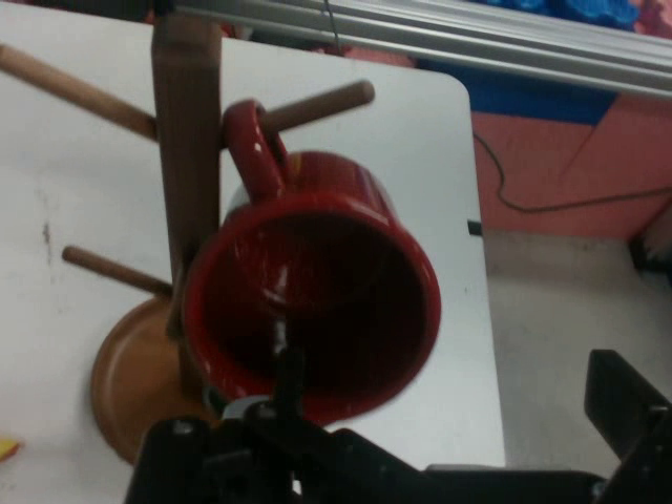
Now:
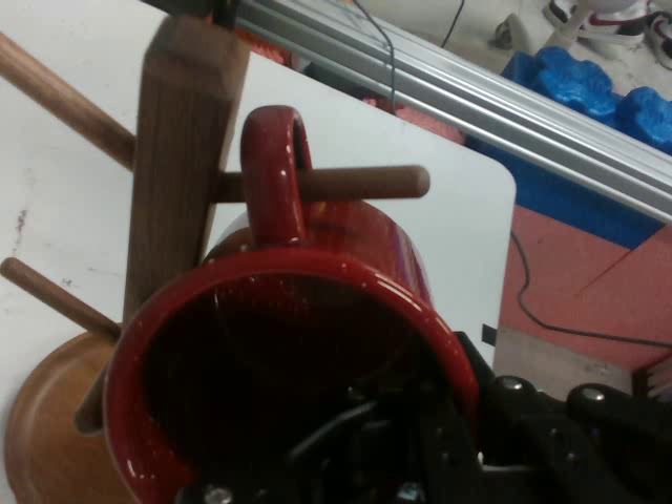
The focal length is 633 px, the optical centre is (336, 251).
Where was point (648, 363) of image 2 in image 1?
[642, 226]
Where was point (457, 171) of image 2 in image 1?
[412, 93]
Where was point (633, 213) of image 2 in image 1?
[587, 91]
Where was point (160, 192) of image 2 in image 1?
[181, 151]
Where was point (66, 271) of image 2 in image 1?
hidden
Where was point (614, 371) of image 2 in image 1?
[611, 244]
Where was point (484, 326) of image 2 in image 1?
[469, 221]
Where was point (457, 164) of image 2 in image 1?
[411, 86]
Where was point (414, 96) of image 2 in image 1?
[356, 34]
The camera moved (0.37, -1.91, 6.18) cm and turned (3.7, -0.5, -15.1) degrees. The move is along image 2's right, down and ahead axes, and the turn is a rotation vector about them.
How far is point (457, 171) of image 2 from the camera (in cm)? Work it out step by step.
Match in image 1: (412, 93)
Lens distortion: small
With the camera's turn undone = (412, 93) rotated by (-3.7, 0.5, 15.1) degrees = (449, 161)
Disparity in y = 161 - 171 = -10 px
Pixels from centre = 161 - 251 = -90 px
Depth = (focal length * move down - pixels from centre * move ahead) / disparity = (633 * (-1.91) - (-90) * 6.18) / (-10) = (-1209.03 - (-556.2)) / (-10) = -652.83 / (-10) = 65.3 cm
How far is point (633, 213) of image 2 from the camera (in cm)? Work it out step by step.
Match in image 1: (587, 91)
Lens distortion: small
With the camera's turn undone = (587, 91) rotated by (-3.7, 0.5, 15.1) degrees = (618, 204)
Disparity in x = 618 - 633 = -15 px
Pixels from centre = 618 - 336 = 282 px
Depth = (focal length * move right - pixels from centre * move ahead) / disparity = (633 * 0.37 - 282 * 6.18) / (-15) = (234.21 - 1742.76) / (-15) = -1508.55 / (-15) = 100.6 cm
